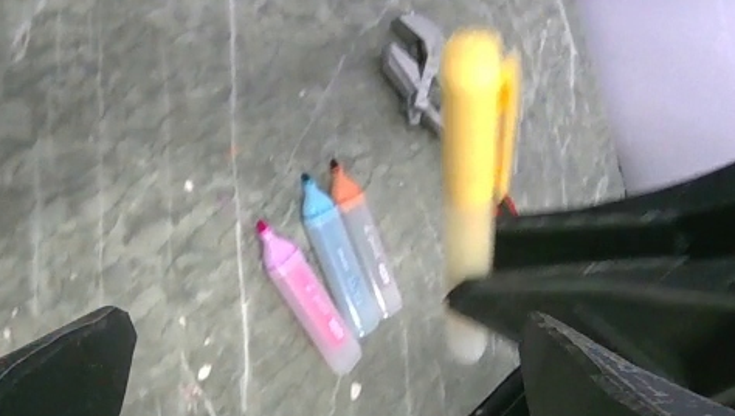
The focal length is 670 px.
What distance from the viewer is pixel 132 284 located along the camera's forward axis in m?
0.313

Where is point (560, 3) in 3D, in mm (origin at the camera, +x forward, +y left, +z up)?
(650, -183, 193)

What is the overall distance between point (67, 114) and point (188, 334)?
11.9 cm

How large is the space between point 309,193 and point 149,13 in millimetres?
127

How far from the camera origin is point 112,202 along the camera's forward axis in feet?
1.022

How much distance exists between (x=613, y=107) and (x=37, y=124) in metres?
0.617

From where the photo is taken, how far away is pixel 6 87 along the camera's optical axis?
0.936ft

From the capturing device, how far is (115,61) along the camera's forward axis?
322mm

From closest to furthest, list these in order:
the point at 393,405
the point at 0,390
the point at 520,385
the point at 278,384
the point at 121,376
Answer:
the point at 0,390 → the point at 121,376 → the point at 278,384 → the point at 393,405 → the point at 520,385

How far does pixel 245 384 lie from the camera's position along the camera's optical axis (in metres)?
0.350

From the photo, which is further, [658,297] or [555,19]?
[555,19]

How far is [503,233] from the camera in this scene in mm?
220

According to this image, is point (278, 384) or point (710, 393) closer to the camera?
point (710, 393)

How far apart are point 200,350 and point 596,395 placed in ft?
0.869

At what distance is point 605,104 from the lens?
27.28 inches

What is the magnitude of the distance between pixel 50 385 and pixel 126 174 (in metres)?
0.226

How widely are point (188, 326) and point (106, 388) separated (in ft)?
0.671

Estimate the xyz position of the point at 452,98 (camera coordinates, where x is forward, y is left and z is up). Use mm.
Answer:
(161, -20, 26)

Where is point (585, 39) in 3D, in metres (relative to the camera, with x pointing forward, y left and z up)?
(0.677, -0.216, 0.166)

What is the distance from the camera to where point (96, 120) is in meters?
0.311

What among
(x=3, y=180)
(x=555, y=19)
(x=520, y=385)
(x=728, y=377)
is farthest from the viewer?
(x=555, y=19)

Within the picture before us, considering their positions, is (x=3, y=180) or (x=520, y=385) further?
(x=520, y=385)

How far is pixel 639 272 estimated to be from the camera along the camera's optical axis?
19.1 cm
